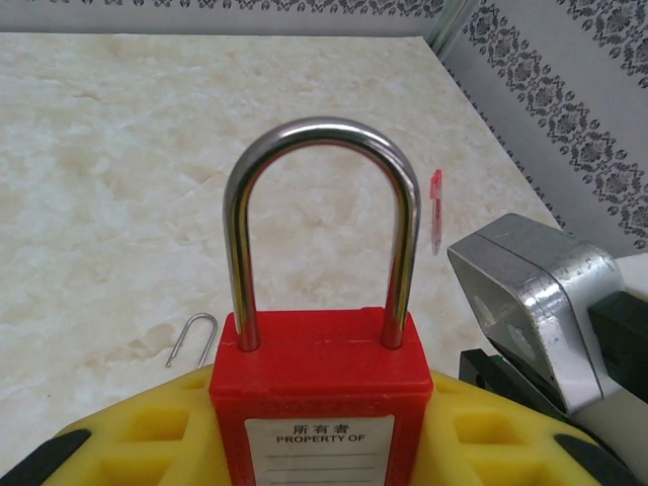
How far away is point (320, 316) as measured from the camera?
3.13 inches

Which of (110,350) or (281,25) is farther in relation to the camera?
(281,25)

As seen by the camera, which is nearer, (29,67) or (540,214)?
(29,67)

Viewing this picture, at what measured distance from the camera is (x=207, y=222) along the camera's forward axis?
1.413 ft

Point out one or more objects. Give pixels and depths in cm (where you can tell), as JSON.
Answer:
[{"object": "loose wire clip", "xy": [192, 339]}, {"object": "red padlock", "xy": [319, 390], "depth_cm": 6.6}]

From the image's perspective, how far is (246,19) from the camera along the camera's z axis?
1.951ft

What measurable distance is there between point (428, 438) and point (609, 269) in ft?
0.183

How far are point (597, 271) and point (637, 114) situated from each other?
62.0 centimetres

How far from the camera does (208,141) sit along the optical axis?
0.485 m

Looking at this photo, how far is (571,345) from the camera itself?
0.290 ft

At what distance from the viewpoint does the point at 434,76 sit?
0.708 m

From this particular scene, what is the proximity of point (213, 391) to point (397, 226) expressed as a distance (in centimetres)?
4.0

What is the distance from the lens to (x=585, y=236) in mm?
630

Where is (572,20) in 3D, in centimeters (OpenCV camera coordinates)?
(37.8, -33.4, 58.3)

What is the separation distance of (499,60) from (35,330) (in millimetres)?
775

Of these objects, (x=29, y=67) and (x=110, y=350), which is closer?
(x=110, y=350)

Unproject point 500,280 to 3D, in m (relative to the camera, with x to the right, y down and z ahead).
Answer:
(0.044, 0.008, 0.094)

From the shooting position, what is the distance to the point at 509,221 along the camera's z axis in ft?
0.374
